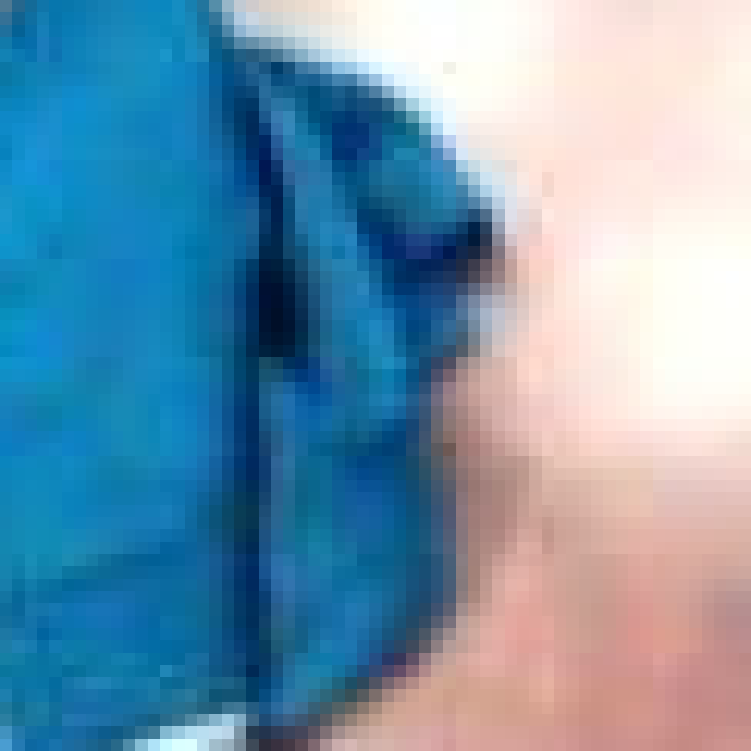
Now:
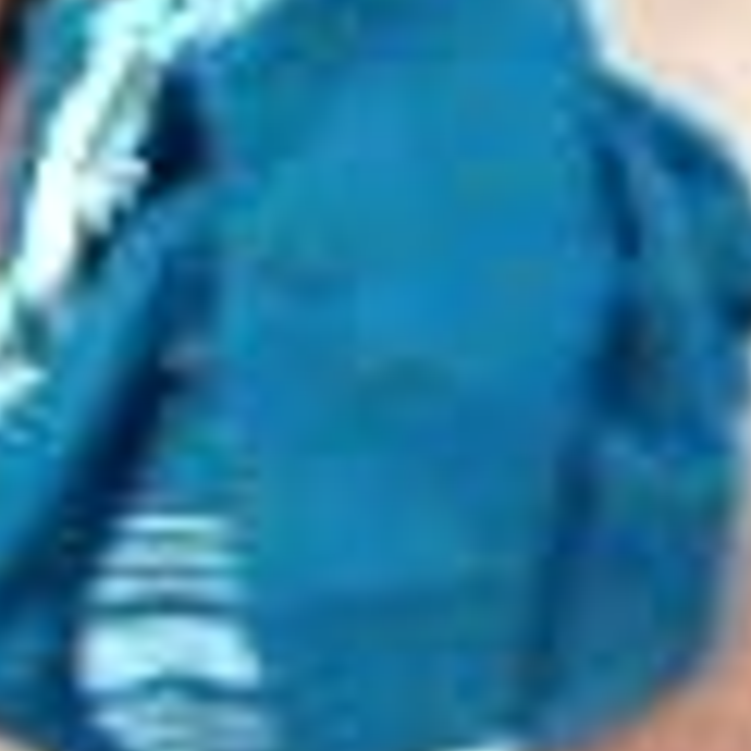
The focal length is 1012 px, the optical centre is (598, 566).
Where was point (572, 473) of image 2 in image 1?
[247, 437]
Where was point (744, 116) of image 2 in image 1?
[455, 77]
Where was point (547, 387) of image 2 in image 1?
[213, 355]
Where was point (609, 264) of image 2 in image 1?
[257, 227]
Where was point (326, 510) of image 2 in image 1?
[32, 498]
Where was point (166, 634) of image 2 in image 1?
out of view
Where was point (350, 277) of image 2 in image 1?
[49, 276]
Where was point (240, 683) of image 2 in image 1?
out of view
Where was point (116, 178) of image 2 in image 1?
out of view
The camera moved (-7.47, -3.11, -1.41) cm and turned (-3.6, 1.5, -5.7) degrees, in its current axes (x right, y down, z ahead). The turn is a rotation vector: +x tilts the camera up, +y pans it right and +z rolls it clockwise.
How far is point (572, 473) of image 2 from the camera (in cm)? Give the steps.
Same point in image 1: (247, 437)
Lens distortion: too large to triangulate
Depth by eye: about 23.4 cm
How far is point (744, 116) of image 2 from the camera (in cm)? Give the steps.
Same point in image 1: (455, 77)
Lens distortion: too large to triangulate
Depth by eye: about 27.1 cm
